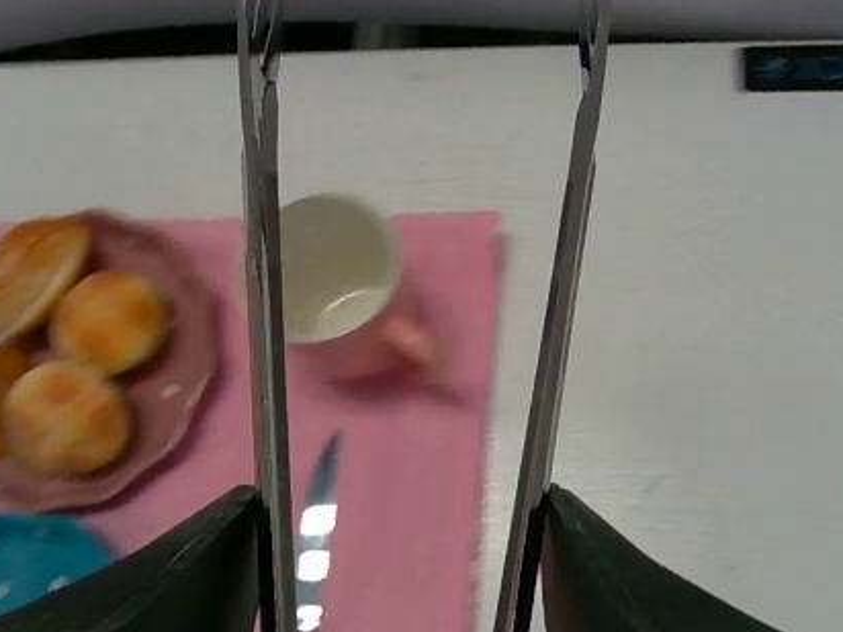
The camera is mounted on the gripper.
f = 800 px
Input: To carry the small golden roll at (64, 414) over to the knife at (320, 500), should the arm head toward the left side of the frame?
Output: No.
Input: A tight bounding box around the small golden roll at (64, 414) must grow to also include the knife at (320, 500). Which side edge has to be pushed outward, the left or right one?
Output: Right.
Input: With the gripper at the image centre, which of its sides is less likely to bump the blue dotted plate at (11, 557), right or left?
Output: Right.
